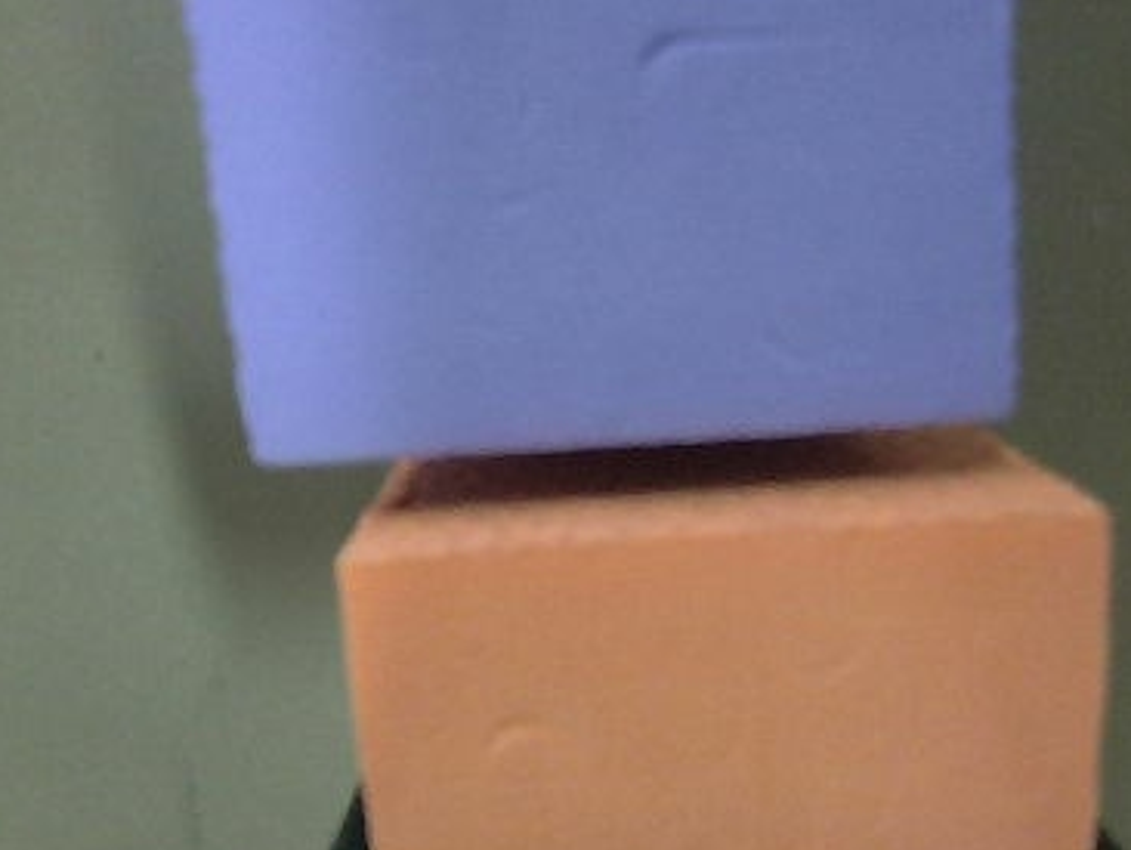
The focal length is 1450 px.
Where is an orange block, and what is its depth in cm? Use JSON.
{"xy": [733, 721], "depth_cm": 10.9}
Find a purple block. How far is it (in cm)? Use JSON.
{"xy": [601, 7], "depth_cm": 10.4}
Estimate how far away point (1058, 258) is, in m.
0.171
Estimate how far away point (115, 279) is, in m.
0.171
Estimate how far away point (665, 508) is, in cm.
11.1
